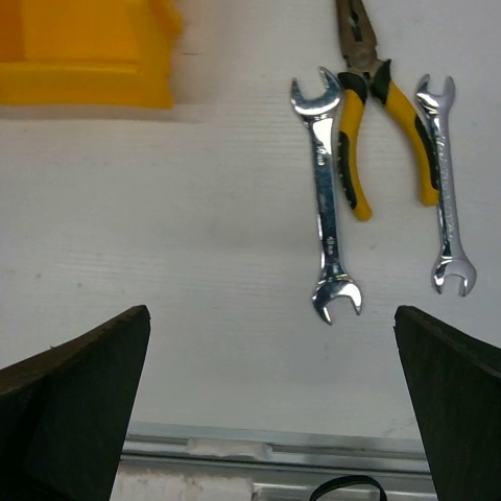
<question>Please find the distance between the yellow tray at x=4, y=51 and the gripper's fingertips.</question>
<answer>24.7 cm</answer>
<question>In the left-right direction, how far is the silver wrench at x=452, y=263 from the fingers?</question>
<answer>12.4 cm to the right</answer>
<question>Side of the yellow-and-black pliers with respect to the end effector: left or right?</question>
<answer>right</answer>
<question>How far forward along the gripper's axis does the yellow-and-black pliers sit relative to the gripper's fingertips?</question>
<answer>17.4 cm</answer>
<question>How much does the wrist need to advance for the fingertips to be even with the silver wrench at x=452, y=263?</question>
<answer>9.9 cm</answer>
